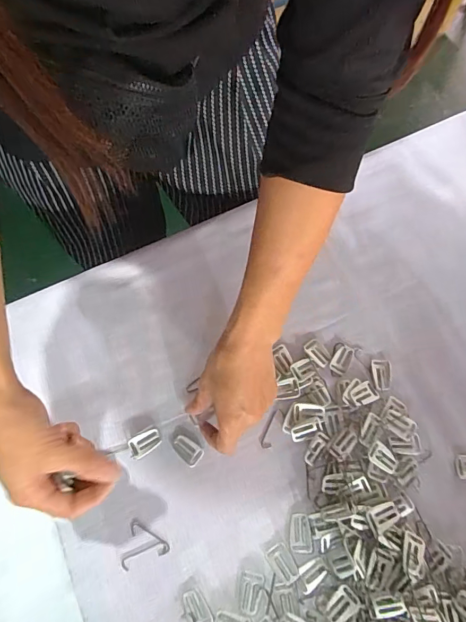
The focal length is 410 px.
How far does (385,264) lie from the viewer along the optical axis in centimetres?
47.8

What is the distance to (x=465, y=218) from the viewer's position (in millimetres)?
490

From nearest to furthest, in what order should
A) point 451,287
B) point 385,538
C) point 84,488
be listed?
point 84,488
point 385,538
point 451,287

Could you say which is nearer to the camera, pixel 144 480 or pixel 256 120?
pixel 144 480

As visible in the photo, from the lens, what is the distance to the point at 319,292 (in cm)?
46.9

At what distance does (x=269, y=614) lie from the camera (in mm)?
373

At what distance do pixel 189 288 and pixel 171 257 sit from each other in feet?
0.154

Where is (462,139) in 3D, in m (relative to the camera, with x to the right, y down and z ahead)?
(0.312, -0.234, 0.532)

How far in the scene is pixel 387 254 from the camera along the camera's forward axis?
481 millimetres

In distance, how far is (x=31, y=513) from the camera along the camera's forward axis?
1.331ft

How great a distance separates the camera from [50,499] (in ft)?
1.071

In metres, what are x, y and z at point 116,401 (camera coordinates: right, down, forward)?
(-0.120, 0.093, 0.432)

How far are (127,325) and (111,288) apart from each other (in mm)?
49

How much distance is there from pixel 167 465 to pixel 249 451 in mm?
82

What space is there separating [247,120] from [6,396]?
0.372m

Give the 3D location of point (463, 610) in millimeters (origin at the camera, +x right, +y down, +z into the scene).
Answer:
(204, 264, 367)

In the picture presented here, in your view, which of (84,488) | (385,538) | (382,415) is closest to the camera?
(84,488)

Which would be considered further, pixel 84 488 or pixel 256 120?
pixel 256 120

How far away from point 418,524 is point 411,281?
252 millimetres

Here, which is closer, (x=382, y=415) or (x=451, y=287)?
(x=382, y=415)

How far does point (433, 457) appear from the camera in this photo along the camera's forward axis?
409mm

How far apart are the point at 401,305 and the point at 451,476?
18.1 centimetres

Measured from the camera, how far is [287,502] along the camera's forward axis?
40.4cm
